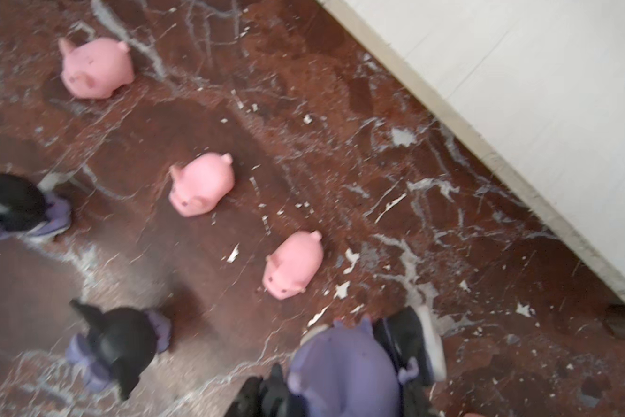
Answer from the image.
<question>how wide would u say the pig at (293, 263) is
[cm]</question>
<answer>3.0 centimeters</answer>
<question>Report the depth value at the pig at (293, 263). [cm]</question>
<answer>21.1 centimeters</answer>
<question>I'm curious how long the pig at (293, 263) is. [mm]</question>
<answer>46 millimeters</answer>
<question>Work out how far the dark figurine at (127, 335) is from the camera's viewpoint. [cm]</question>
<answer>17.3 centimeters</answer>
